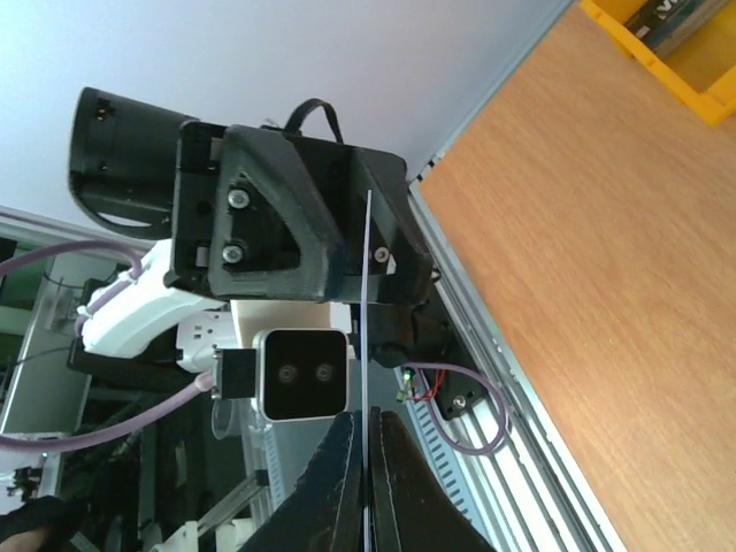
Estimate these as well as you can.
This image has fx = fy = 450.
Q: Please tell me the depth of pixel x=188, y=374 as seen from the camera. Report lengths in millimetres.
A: 510 mm
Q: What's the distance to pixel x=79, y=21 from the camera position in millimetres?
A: 485 mm
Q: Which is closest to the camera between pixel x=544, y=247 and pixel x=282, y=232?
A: Pixel x=282, y=232
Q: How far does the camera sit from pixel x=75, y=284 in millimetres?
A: 823 mm
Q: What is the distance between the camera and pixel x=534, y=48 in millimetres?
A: 595 mm
